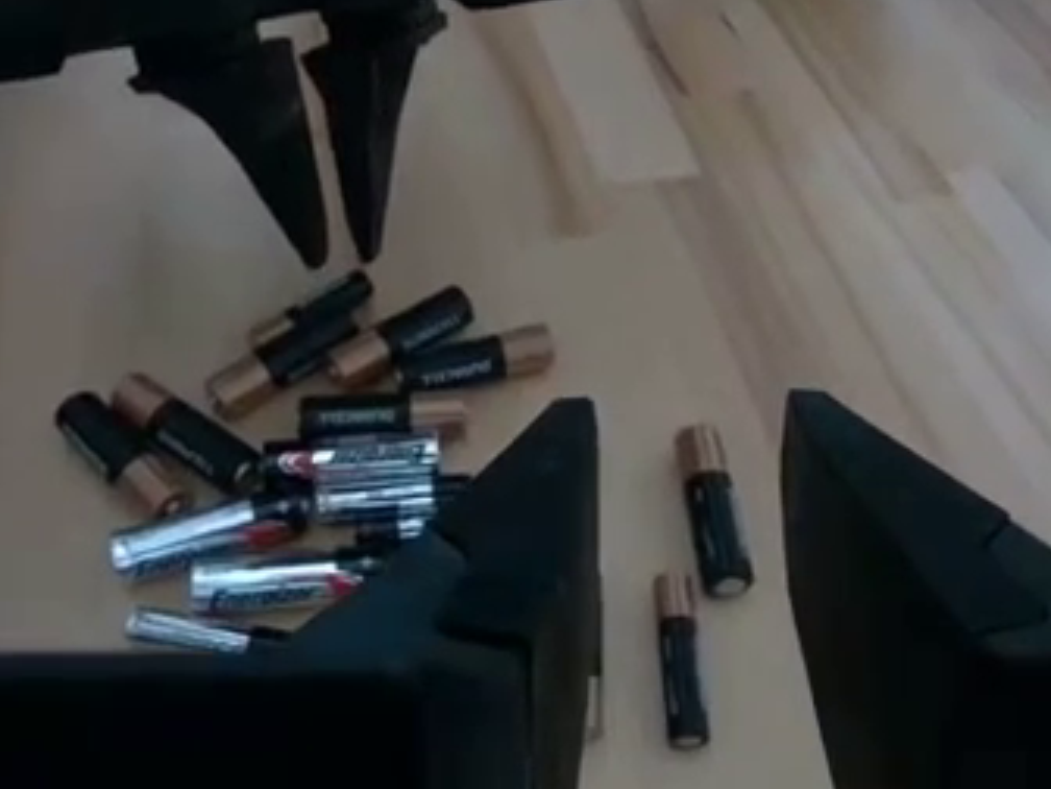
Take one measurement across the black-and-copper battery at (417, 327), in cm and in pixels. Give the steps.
Physical span ≈ 4.9 cm
Endpoints: (332, 378), (467, 298)
Span in the image = √((467 - 332)² + (378 - 298)²) = 157 px
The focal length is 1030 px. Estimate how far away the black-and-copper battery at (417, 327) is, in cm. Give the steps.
Distance = focal length · physical span / span in the image = 1030 · 4.9 / 157 = 32.1 cm
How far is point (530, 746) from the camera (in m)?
0.064
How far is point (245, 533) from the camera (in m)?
0.270
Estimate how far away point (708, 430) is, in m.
0.301
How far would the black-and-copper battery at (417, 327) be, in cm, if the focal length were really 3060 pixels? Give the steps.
Distance = focal length · physical span / span in the image = 3060 · 4.9 / 157 = 95.5 cm
